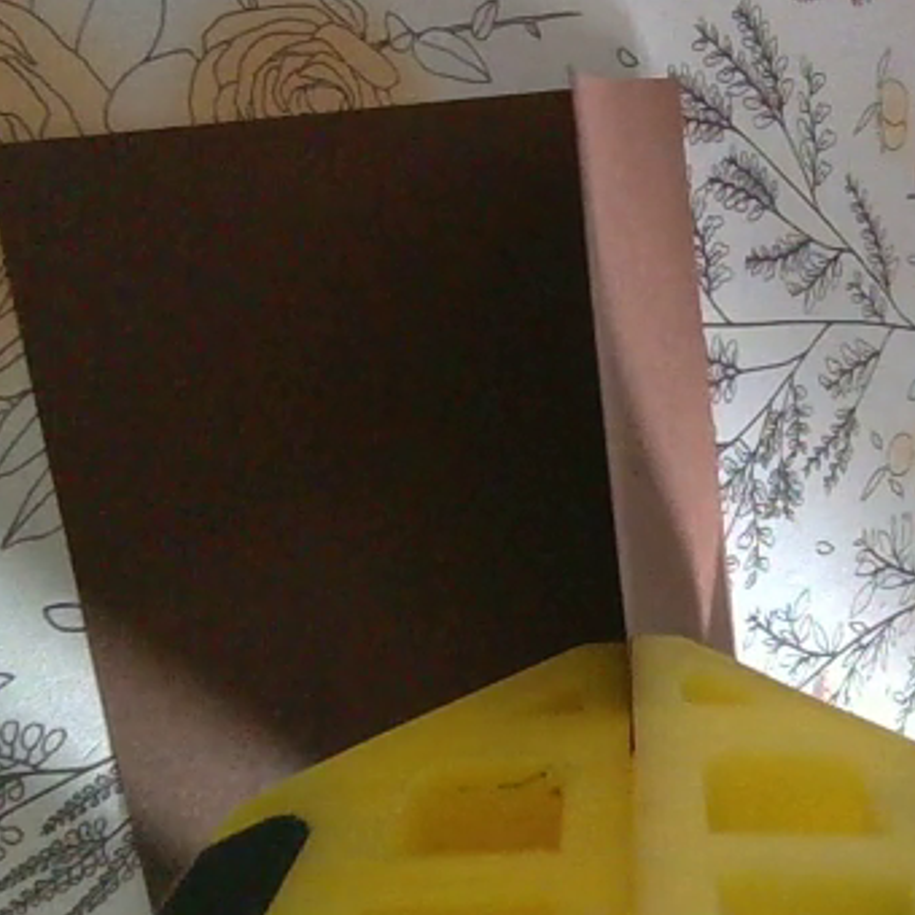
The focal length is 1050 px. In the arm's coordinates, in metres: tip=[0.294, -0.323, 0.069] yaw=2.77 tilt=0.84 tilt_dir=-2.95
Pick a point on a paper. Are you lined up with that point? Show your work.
Paper: at (337, 445)
Going straight down, the gripper lands at: (382, 588)
Gap right in the picture: about -0.005 m
Gap up in the picture: about 0.017 m
Picture right, in the arm's axes = (cos(yaw), sin(yaw)) = (cos(2.77), sin(2.77)) = (-0.932, 0.363)
Picture up, in the arm's axes = (-sin(yaw), cos(yaw)) = (-0.363, -0.932)
Move = gap right * picture right + gap up * picture up = -0.005 * (-0.932, 0.363) + 0.017 * (-0.363, -0.932) = (-0.002, -0.018) m
New position = tip + move = (0.294, -0.323) + (-0.002, -0.018) = (0.292, -0.341) m
Distance to move = sqrt((-0.002)^2 + (-0.018)^2) = 0.018 m
Lined up (within 0.02 m)? 0.018 < 0.02, so yes
